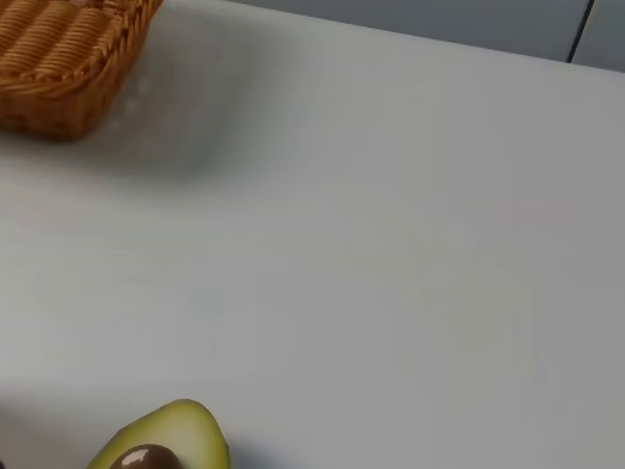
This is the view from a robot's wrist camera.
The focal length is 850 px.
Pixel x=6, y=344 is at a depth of 0.433 m.
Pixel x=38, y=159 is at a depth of 0.526 m.
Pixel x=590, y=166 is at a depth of 0.581 m.
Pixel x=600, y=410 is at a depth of 0.447 m.
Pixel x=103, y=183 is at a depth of 0.519 m.
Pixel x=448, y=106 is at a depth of 0.609 m.
